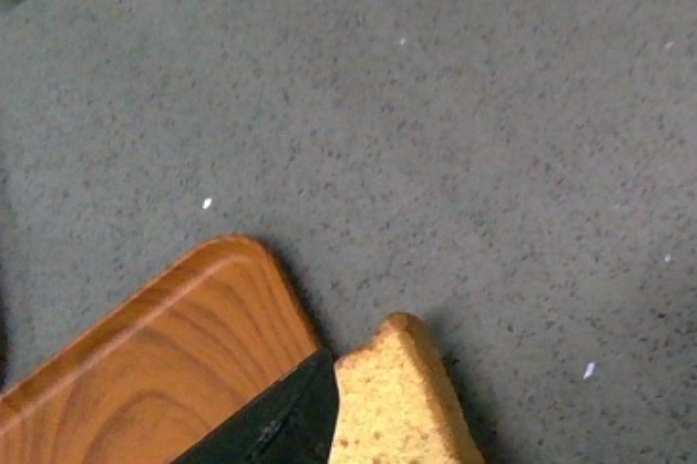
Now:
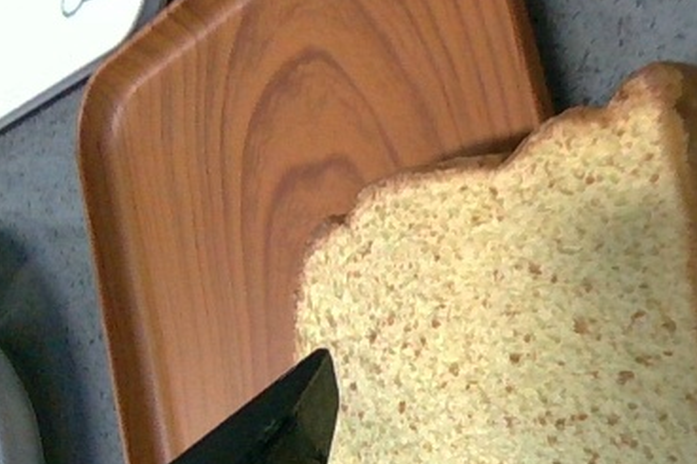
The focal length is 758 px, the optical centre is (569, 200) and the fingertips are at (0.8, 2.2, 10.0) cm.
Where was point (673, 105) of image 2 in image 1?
[404, 329]
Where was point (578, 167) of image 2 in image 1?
[360, 376]
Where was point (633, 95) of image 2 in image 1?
[383, 330]
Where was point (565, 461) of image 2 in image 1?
out of view
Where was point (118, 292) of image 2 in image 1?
out of view
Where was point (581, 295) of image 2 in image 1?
[374, 443]
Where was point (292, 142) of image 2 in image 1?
out of view
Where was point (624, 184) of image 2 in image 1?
[386, 375]
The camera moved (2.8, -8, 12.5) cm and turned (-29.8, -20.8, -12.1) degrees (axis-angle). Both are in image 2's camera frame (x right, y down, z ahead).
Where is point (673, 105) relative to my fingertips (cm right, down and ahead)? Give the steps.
In image 1: (404, 329)
Lens distortion: small
Without the rotation = (404, 329) rotated by (29.8, 20.8, 12.1) degrees = (706, -88)
Parallax in y = -88 - 105 = -193 px
Pixels from centre = -88 - 200 = -288 px
Depth = (focal length · move down - pixels from centre · move ahead) / parallax = (758 · (-8) - (-288) · 12.5) / (-193) = (-6064 - (-3600)) / (-193) = -2464 / (-193) = 12.8 cm
Right of the camera = (x - centre x) · depth / focal length = (673 - 569) · 12.8 / 758 = 1.8 cm
Down from the camera = (y - centre y) · depth / focal length = (105 - 200) · 12.8 / 758 = -1.6 cm
From the fingertips = (right, down, depth) - fingertips = (1.8, -1.6, 12.8) - (0.8, 2.2, 10.0) = (1.0, -3.8, 2.8) cm
Between the fingers? no
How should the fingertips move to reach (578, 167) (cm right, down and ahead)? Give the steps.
In image 1: (360, 376)
Lens distortion: small
Without the rotation = (360, 376) rotated by (29.8, 20.8, 12.1) degrees = (654, -47)
Parallax in y = -47 - 167 = -214 px
Pixels from centre = -47 - 200 = -247 px
Depth = (focal length · move down - pixels from centre · move ahead) / parallax = (758 · (-8) - (-247) · 12.5) / (-214) = (-6064 - (-3087.5)) / (-214) = -2976.5 / (-214) = 13.9 cm
Right of the camera = (x - centre x) · depth / focal length = (578 - 569) · 13.9 / 758 = 0.2 cm
Down from the camera = (y - centre y) · depth / focal length = (167 - 200) · 13.9 / 758 = -0.6 cm
From the fingertips = (right, down, depth) - fingertips = (0.2, -0.6, 13.9) - (0.8, 2.2, 10.0) = (-0.6, -2.8, 3.9) cm
Between the fingers? no
